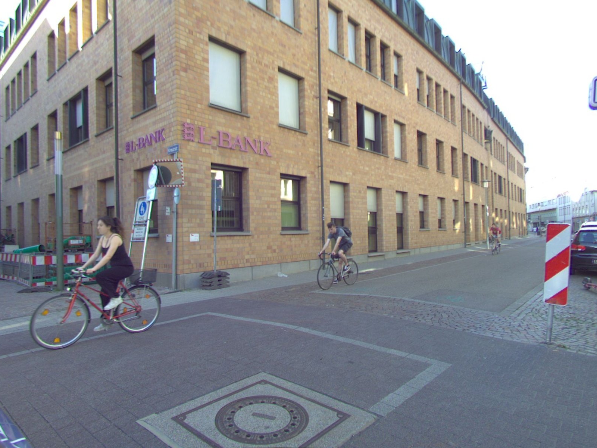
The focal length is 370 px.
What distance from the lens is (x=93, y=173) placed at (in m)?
13.8

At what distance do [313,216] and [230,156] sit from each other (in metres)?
4.47

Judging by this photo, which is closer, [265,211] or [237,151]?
[237,151]

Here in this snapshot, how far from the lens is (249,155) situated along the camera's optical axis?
12.0m

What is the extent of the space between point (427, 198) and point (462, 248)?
708 centimetres

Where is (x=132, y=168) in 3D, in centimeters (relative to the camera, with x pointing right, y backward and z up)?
(-534, -1175, 174)

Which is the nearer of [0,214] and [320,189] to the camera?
[320,189]

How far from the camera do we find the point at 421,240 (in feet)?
73.2

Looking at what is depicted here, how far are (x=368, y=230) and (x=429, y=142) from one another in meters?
9.60

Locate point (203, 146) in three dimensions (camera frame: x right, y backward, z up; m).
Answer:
(-2.75, -10.68, 2.18)

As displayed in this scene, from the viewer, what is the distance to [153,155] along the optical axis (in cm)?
1090

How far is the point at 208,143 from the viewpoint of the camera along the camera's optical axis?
425 inches

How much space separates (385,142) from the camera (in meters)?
19.6

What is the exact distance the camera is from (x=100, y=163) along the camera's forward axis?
13341 millimetres

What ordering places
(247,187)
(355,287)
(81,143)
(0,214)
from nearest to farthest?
(355,287) → (247,187) → (81,143) → (0,214)

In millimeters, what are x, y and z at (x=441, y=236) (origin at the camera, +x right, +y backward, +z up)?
(9374, -24842, -796)

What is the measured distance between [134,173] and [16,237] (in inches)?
595

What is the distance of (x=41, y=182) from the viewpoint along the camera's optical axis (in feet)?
59.5

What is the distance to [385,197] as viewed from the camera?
62.8ft

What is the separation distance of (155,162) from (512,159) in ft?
178

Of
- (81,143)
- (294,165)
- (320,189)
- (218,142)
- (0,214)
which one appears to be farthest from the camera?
(0,214)

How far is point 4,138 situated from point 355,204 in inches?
920

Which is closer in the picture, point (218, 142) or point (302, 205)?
point (218, 142)
